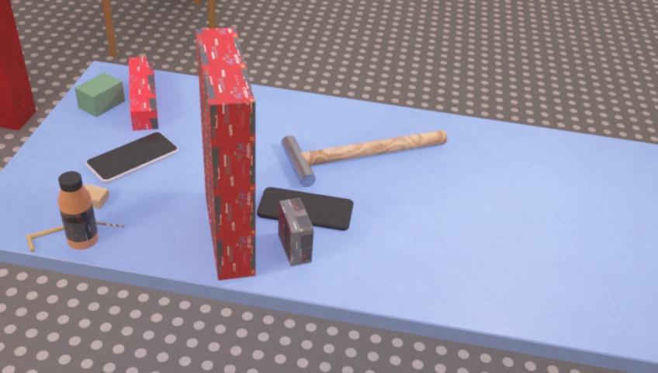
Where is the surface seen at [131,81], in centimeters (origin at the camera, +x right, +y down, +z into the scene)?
(-35.9, -19.0, 129.6)

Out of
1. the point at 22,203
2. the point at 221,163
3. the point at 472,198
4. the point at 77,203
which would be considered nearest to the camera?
the point at 221,163

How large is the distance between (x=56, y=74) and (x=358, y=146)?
1746mm

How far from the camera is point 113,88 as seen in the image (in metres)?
1.28

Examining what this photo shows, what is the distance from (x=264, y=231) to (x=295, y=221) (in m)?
0.10

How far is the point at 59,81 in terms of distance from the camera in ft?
8.36

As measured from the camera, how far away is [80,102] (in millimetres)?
1278

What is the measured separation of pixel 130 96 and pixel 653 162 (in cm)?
94.3

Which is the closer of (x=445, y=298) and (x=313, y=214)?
(x=445, y=298)

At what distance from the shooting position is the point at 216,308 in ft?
5.92

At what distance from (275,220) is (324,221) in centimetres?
7.6

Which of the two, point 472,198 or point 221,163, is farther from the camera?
point 472,198

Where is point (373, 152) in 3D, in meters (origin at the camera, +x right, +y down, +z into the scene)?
(0.077, -0.058, 1.228)

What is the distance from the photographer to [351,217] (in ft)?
3.66

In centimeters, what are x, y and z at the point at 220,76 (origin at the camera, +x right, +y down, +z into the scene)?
(-13.0, -13.2, 85.7)

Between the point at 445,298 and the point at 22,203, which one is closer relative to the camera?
the point at 445,298

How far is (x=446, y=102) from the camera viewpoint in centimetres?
261.3

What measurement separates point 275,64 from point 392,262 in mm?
1811

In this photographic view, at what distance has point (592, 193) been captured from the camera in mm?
1205

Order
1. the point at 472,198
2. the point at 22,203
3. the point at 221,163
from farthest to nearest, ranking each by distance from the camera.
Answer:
the point at 472,198, the point at 22,203, the point at 221,163

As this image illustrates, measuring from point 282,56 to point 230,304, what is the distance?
126.3 centimetres

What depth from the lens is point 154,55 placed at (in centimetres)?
272.7

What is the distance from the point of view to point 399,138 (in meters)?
1.24
